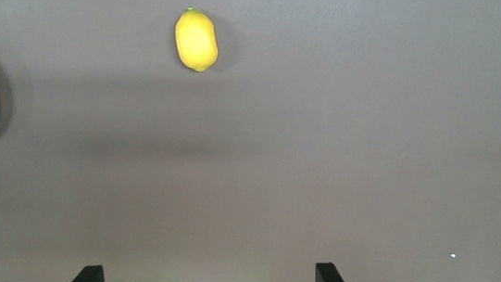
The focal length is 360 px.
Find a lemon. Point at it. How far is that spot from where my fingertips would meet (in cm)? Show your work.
Where the fingertips would meet: at (211, 268), depth: about 16.4 cm
Lemon: at (194, 29), depth: about 50.2 cm
Ahead = object depth - fingertip depth = 50.2 - 16.4 = 33.8 cm
Right of the fingertips: about -4.6 cm
Down from the fingertips: about -21.2 cm
Straight-line distance = sqrt(ahead^2 + right^2 + down^2) = sqrt(33.8^2 + (-4.6)^2 + (-21.2)^2) = 40.2 cm
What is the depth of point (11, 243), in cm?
67.8
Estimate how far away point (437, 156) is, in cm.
60.3
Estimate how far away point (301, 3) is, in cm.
53.7
